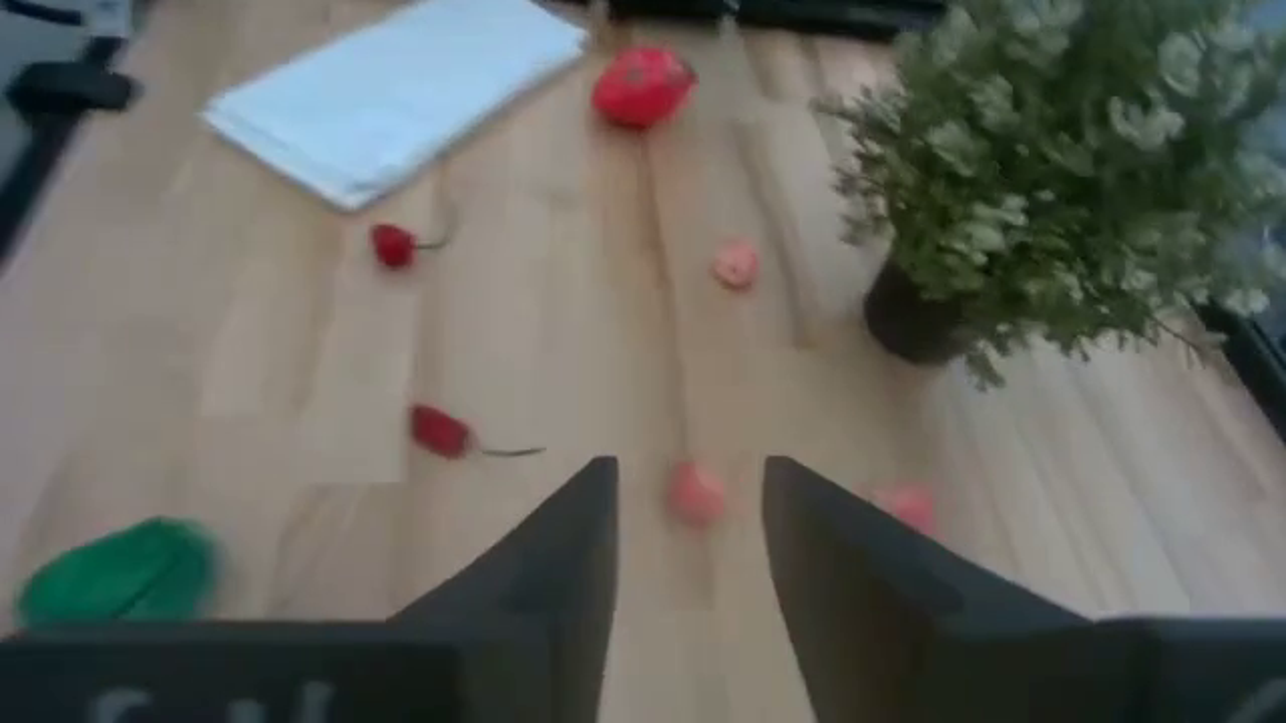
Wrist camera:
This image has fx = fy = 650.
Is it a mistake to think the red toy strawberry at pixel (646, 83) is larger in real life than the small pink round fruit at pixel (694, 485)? no
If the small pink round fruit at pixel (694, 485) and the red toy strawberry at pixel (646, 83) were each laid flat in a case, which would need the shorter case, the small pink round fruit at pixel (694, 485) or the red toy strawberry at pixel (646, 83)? the small pink round fruit
